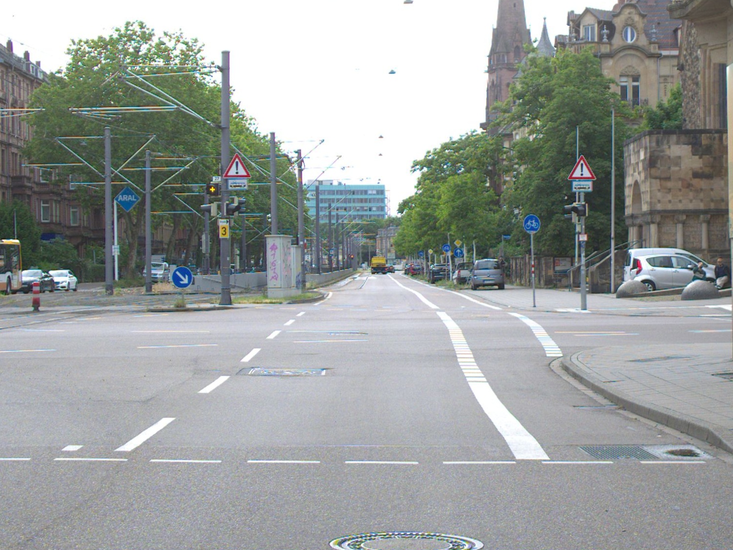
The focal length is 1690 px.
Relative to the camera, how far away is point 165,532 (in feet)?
29.9

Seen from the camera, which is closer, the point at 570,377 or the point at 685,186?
the point at 570,377

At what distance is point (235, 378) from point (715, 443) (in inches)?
347

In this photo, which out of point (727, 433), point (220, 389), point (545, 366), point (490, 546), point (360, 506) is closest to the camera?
point (490, 546)

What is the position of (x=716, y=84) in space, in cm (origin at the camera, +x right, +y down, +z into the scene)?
(1636, -882, 7846)

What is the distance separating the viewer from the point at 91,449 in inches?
516

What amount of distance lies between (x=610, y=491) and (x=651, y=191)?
66.9 m

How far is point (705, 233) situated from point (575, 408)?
5566cm

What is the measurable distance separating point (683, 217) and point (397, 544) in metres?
64.9

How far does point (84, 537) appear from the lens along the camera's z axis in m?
8.95

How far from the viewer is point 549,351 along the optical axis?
2731 centimetres

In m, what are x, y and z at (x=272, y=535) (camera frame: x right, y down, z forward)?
(-0.50, 1.37, 8.98)

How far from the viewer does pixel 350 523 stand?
9418mm

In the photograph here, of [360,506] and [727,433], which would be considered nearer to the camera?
[360,506]

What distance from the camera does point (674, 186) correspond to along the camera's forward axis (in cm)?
7167

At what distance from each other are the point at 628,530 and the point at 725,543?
23.8 inches

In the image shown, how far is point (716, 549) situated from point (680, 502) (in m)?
1.74

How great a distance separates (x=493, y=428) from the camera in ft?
49.8

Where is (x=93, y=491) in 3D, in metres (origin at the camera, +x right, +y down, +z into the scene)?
(-1.71, 1.35, 10.62)

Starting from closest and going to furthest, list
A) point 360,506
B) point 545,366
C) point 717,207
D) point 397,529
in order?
1. point 397,529
2. point 360,506
3. point 545,366
4. point 717,207

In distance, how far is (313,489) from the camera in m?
10.8

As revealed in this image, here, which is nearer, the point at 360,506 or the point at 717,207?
the point at 360,506

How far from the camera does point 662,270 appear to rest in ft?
209
